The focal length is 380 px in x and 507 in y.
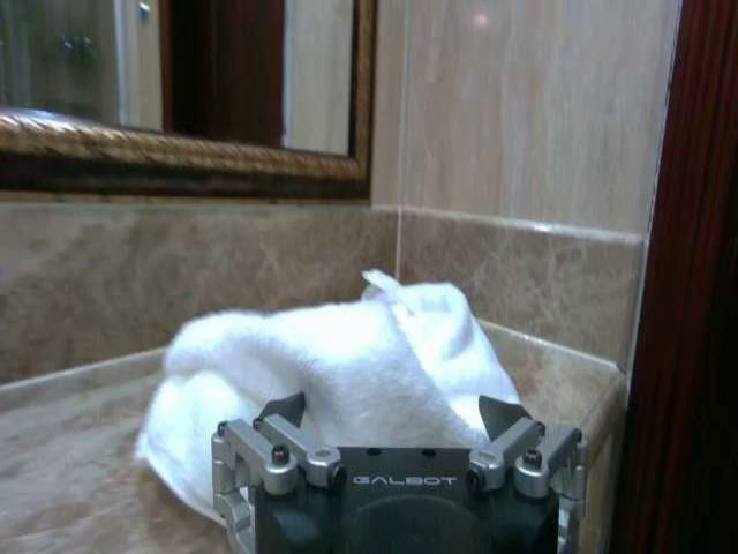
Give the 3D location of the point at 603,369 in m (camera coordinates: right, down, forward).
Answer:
(0.259, 0.074, 0.424)

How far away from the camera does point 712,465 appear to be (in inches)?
15.78

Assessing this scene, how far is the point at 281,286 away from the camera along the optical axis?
0.477 metres

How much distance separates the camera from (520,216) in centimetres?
50.8

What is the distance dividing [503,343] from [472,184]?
185mm

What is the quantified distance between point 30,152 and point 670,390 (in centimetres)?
62.2

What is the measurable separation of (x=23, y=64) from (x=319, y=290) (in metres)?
0.348

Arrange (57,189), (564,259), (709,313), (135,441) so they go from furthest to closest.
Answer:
(564,259) > (709,313) > (57,189) > (135,441)

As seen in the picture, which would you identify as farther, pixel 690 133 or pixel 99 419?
pixel 690 133

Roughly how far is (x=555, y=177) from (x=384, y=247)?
25.9cm

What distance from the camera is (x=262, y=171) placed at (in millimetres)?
443

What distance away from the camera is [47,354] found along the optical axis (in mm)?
312

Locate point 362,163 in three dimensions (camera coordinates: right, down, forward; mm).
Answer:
(-18, -130, 548)

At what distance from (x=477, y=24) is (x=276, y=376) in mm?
505

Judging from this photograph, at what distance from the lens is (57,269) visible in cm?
31.3

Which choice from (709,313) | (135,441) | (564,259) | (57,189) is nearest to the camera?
(135,441)

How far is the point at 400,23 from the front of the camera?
615 mm

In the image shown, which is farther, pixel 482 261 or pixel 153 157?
pixel 482 261

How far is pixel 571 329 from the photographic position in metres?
0.458

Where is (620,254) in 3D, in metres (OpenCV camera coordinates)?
(0.279, -0.024, 0.423)

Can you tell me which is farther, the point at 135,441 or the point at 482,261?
the point at 482,261

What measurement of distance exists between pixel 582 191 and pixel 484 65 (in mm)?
194

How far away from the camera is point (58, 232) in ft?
1.023
